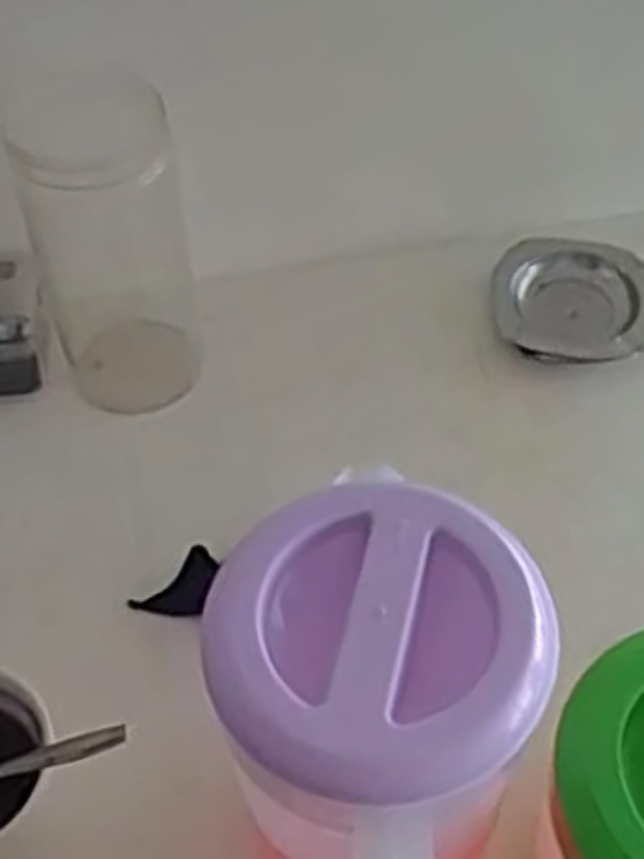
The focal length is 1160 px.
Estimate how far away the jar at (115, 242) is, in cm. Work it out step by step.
Opposite edges: (72, 77), (156, 411)
Real size ≈ 21.5 cm
Size in the image = √((156 − 72)² + (411 − 77)²) = 344 px
Depth = focal length × real size / size in the image = 1160 × 21.5 / 344 = 72.5 cm
